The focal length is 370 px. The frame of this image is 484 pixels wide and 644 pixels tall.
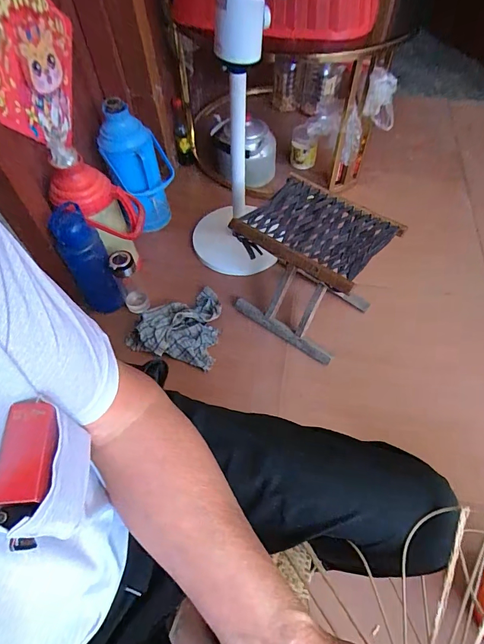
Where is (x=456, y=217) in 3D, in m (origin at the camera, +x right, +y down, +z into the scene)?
(0.650, -0.315, 1.115)

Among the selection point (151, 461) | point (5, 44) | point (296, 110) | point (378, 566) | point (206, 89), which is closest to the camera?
point (151, 461)

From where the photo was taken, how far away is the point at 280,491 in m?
0.379

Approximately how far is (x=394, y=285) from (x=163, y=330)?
2.281ft

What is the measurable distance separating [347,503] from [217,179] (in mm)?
1241

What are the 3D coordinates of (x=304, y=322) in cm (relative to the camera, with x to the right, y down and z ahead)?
(16.8, 0.2, 98.6)

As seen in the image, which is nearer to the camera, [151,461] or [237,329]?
[151,461]

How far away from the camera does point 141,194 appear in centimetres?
108.3

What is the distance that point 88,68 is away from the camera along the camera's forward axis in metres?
1.031

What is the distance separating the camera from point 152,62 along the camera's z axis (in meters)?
1.048

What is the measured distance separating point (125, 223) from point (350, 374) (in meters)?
0.727

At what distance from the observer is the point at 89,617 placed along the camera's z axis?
0.299 metres

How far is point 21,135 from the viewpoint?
82.3cm

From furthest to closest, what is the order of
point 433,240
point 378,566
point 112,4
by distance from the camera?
1. point 433,240
2. point 112,4
3. point 378,566

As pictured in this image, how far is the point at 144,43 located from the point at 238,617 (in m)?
1.208

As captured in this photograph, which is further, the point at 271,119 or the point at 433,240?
the point at 271,119

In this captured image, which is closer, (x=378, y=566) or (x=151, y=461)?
(x=151, y=461)

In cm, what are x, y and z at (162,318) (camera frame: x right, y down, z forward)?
(-21.1, -0.7, 100.4)

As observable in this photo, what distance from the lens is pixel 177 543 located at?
0.287m

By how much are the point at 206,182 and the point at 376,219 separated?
0.773m

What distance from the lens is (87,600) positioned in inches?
11.82

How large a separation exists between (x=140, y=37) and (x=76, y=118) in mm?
278

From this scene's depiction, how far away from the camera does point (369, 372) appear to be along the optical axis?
95.7 cm
